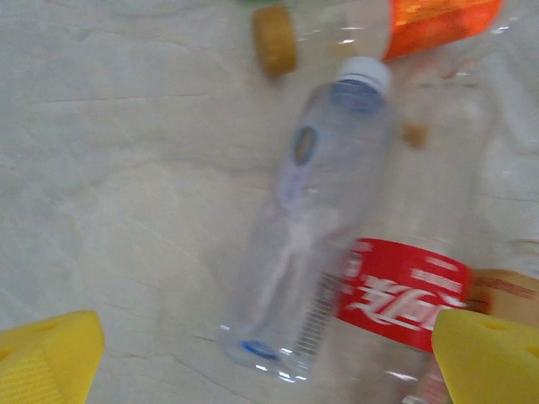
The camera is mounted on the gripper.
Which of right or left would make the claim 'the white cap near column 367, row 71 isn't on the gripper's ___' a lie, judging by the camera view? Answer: Right.
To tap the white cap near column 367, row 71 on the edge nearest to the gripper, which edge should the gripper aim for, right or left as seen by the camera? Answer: Left.
